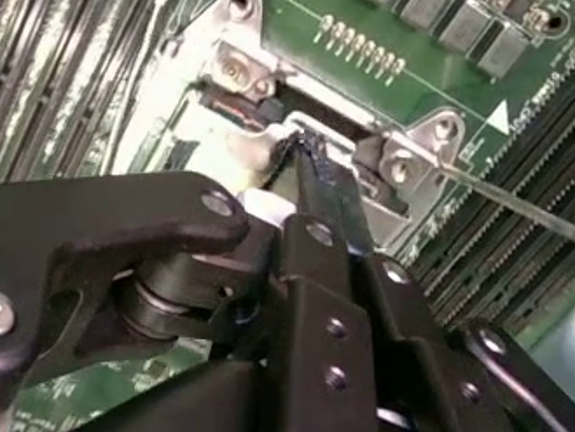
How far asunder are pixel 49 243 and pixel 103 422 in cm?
2.5

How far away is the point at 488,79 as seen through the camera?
0.163 m

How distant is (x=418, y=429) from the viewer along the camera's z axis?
94 millimetres

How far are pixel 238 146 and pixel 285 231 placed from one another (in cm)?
4.5

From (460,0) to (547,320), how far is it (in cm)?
9.5

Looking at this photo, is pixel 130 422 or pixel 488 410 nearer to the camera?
pixel 130 422

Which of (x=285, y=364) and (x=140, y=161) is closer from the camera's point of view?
(x=285, y=364)

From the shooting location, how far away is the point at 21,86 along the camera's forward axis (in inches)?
6.31

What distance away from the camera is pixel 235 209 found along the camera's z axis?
0.119 meters

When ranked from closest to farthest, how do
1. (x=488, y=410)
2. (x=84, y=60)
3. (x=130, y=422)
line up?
(x=130, y=422) < (x=488, y=410) < (x=84, y=60)

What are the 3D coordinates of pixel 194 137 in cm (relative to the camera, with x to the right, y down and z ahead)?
(-2.2, -1.8, 16.1)

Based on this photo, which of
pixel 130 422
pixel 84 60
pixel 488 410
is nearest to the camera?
pixel 130 422

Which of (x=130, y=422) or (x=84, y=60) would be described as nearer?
(x=130, y=422)

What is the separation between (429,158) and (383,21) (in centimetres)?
3.4

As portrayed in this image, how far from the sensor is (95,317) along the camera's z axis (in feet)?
0.356

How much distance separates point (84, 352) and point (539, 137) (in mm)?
118

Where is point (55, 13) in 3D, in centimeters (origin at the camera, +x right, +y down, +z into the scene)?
(-5.2, -4.5, 15.3)

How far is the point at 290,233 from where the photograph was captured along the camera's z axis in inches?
4.76

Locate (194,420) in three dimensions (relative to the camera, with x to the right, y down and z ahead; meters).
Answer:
(-0.011, 0.023, 0.078)

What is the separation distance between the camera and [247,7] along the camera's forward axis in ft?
0.508

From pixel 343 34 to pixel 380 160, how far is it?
31mm

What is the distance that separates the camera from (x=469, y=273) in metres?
0.187

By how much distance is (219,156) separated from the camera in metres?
0.163
